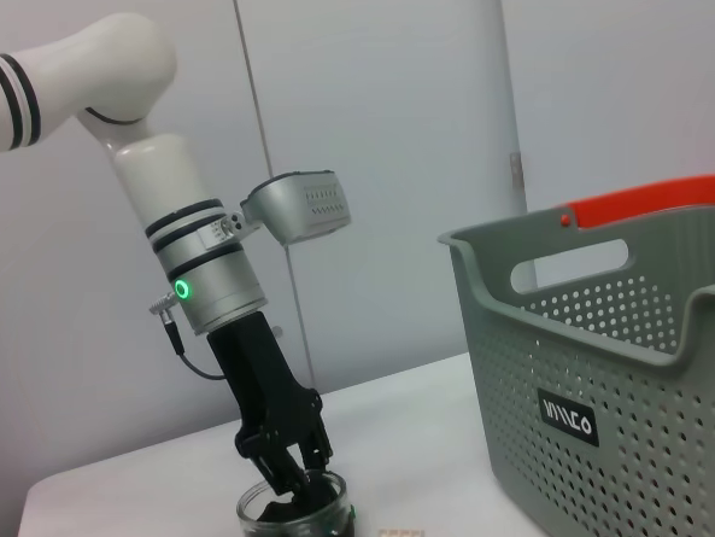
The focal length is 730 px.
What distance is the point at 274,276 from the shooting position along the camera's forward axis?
86.0 cm

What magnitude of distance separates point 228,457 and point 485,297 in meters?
0.37

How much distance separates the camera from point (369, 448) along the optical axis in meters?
0.68

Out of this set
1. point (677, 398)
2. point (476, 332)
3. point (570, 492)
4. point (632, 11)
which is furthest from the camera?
point (632, 11)

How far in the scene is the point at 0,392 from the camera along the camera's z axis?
0.78 metres

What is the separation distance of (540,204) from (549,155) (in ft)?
0.21

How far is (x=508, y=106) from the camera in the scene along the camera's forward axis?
89.2cm

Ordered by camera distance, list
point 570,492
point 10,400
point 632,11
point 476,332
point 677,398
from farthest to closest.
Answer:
point 10,400 → point 632,11 → point 476,332 → point 570,492 → point 677,398

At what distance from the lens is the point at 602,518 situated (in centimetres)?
40.7

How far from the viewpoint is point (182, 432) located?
846 millimetres

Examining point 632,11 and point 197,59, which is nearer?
point 632,11

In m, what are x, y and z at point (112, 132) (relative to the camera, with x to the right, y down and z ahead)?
(-0.174, -0.097, 0.530)

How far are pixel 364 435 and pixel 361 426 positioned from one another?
22 mm

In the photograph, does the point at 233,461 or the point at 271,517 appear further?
the point at 233,461

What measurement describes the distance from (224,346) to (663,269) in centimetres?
36.9

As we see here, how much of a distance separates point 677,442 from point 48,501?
1.953 ft

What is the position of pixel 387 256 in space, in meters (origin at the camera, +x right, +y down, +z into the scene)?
(0.037, -0.015, 0.891)

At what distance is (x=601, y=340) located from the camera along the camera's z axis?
362 millimetres

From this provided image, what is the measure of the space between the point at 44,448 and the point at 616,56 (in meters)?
0.71

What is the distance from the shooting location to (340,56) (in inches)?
32.90

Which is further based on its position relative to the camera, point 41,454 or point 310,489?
point 41,454

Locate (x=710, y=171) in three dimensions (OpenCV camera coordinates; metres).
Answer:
(0.299, -0.082, 0.617)

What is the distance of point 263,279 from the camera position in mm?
859
